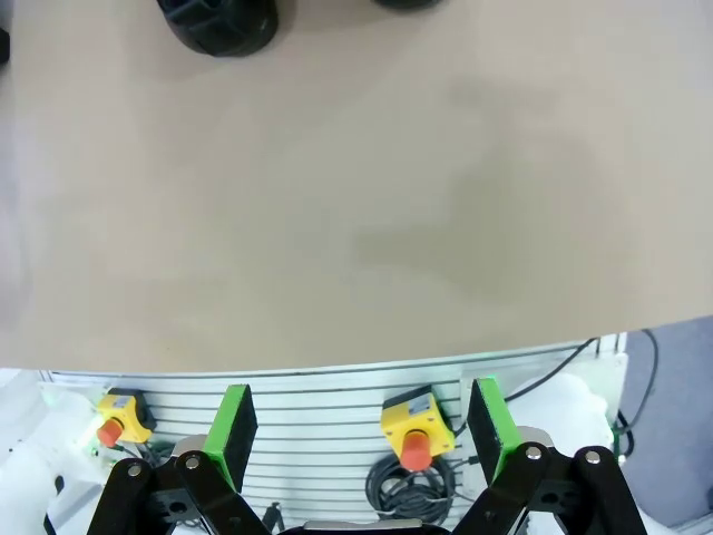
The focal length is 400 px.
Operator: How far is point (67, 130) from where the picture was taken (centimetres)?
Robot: 31.1 cm
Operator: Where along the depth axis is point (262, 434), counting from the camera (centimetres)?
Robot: 59.1 cm
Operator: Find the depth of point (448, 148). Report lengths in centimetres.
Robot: 28.5 cm
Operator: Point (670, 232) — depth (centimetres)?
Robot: 27.9 cm
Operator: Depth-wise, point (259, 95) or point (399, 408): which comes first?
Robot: Point (259, 95)
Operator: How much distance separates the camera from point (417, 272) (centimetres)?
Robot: 32.2 cm
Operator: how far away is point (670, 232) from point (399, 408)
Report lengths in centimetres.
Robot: 37.8 cm
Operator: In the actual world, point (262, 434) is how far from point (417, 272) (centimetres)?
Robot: 41.9 cm
